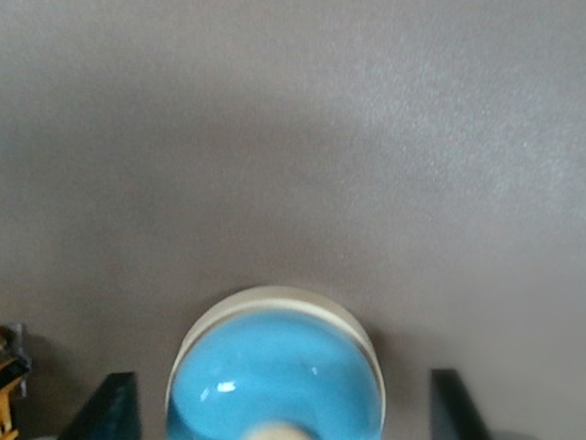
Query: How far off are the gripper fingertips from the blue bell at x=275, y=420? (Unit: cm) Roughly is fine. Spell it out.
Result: Three centimetres.
